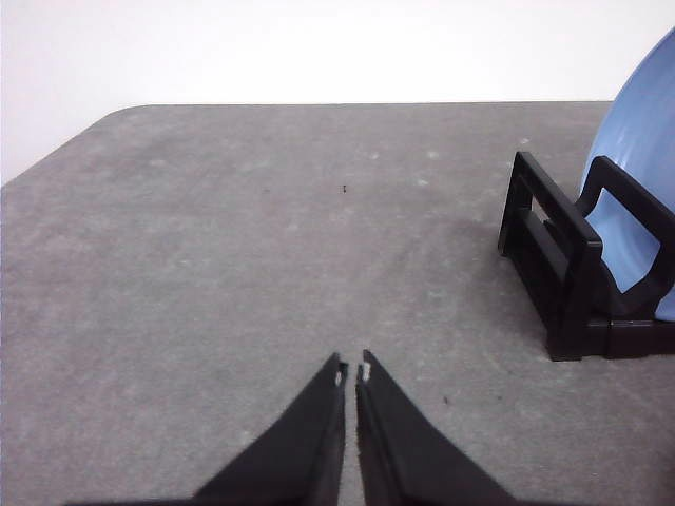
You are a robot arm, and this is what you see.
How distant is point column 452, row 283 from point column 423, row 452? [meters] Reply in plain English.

The estimated distance from point column 452, row 283 to point column 423, row 452 is 0.271 m.

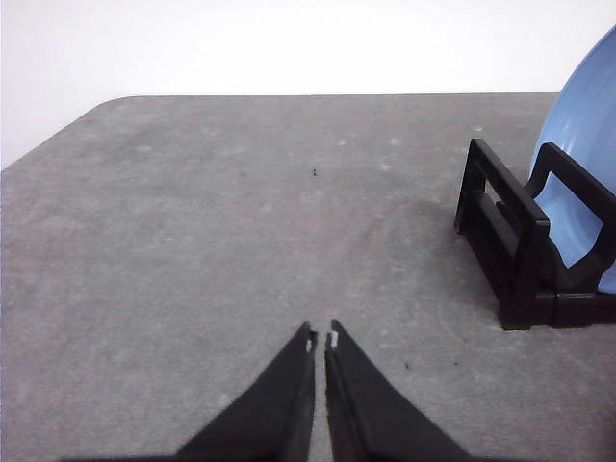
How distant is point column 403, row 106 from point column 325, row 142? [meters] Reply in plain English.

The estimated distance from point column 403, row 106 to point column 325, row 142 is 0.176 m.

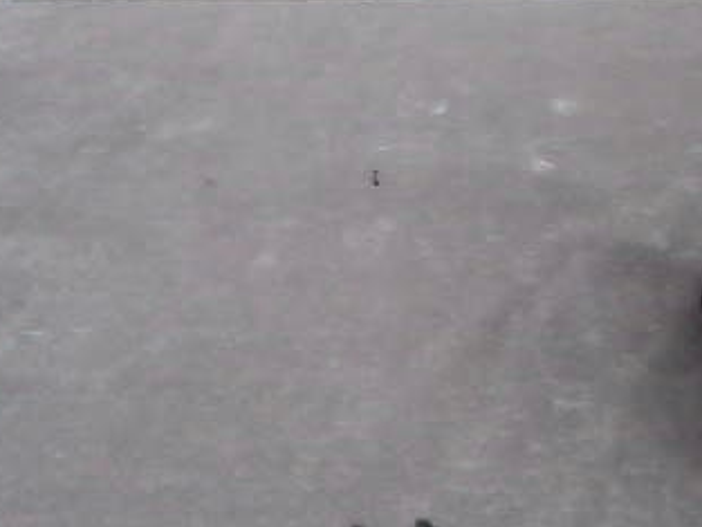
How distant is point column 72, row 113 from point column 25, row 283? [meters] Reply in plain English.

The estimated distance from point column 72, row 113 to point column 25, row 283 is 0.174 m.

